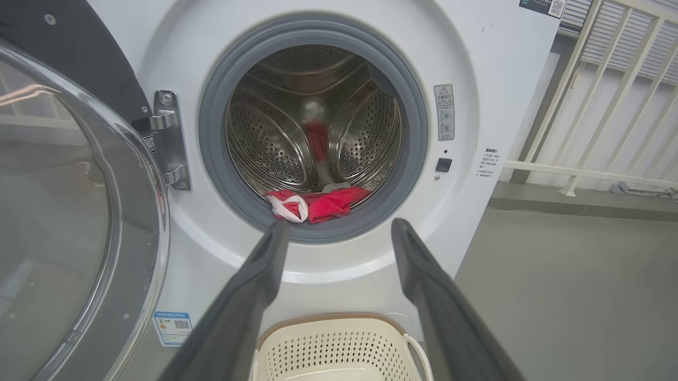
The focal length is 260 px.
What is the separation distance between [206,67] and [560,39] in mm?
1789

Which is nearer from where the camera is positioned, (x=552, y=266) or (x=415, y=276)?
(x=415, y=276)

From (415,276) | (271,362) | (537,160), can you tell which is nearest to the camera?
(415,276)

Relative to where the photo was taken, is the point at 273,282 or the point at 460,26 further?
the point at 460,26

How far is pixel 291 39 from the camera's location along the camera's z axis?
31.6cm

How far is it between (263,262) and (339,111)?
0.69 m

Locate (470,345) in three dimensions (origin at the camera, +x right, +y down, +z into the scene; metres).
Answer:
(0.029, 0.031, 0.056)

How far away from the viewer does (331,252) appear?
1.602 ft

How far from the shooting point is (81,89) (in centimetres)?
17.1

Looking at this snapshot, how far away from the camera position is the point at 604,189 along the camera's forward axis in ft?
5.52

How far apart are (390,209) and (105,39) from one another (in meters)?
0.42

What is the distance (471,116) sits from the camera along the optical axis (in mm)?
382

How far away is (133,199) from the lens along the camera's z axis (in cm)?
23.8

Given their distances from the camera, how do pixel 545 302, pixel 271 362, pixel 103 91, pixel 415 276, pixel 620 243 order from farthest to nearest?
pixel 620 243 > pixel 545 302 > pixel 271 362 > pixel 103 91 > pixel 415 276

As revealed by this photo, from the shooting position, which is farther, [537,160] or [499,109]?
[537,160]

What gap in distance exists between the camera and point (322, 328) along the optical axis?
534 millimetres

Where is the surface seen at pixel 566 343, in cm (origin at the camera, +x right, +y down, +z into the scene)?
(65.0, 39.5, 71.0)

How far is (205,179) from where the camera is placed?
0.39 metres

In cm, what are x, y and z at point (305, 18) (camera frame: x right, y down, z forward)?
(-4.2, -23.2, 31.2)

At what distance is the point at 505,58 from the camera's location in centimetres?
33.8

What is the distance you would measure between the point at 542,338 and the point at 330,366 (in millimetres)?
619

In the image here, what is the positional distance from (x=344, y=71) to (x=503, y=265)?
36.47 inches

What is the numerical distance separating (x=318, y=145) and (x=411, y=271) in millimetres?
710
